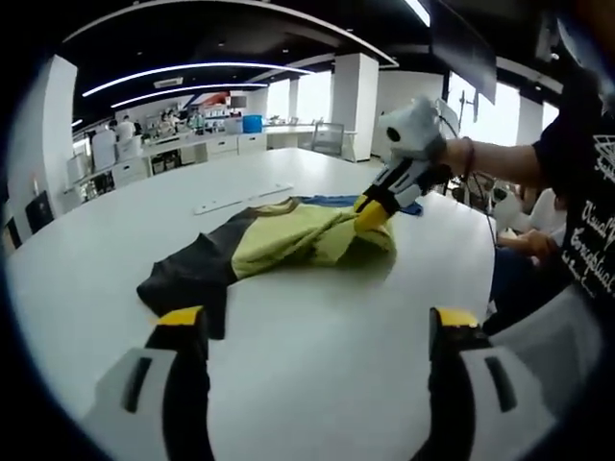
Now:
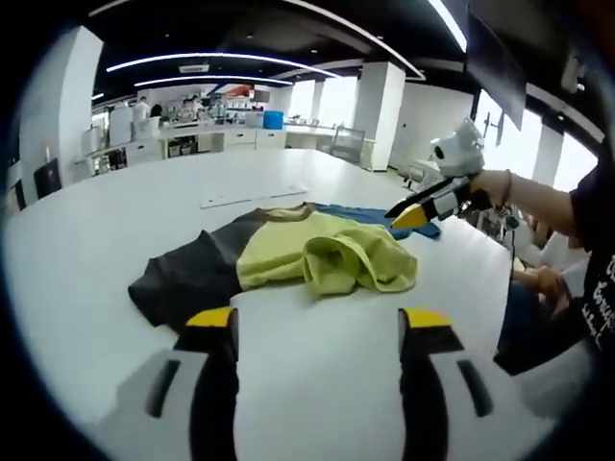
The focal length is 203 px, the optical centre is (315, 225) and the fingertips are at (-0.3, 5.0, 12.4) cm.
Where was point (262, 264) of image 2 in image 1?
[256, 255]
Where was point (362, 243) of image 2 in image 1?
[348, 227]
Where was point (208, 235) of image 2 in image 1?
[205, 236]
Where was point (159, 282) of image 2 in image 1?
[165, 281]
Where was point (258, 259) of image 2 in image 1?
[251, 251]
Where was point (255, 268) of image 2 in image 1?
[249, 259]
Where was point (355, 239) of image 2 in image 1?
[340, 224]
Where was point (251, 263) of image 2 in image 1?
[245, 255]
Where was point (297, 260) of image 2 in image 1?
[288, 248]
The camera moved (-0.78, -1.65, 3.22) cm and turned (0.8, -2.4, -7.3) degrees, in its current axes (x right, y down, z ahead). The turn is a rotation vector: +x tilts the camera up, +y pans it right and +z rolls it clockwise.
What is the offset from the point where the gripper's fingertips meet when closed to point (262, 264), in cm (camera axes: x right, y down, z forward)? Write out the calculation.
Same point in image 1: (256, 255)
Lens distortion: too large to triangulate
Estimated depth: about 26.8 cm
Right of the camera: about -7.3 cm
Down from the camera: about 5.4 cm
From the fingertips = (right, down, depth) - fingertips = (-7.3, 5.4, 26.8) - (-0.3, 5.0, 12.4) = (-7.0, 0.4, 14.4) cm
Would the fingertips close on that exact spot? no
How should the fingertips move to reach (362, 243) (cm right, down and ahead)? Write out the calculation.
Same point in image 1: (348, 227)
Lens distortion: small
Without the rotation = (348, 227) rotated by (-0.8, 2.4, 7.3) degrees = (356, 235)
Parallax in y = 235 - 243 = -8 px, too small to triangulate
Estimated depth: about 29.9 cm
Right of the camera = (x - centre x) * depth / focal length = (362 - 315) * 29.9 / 203 = 6.9 cm
Down from the camera = (y - centre y) * depth / focal length = (243 - 225) * 29.9 / 203 = 2.7 cm
From the fingertips = (right, down, depth) - fingertips = (6.9, 2.7, 29.9) - (-0.3, 5.0, 12.4) = (7.2, -2.3, 17.5) cm
Would the fingertips close on that exact spot? no
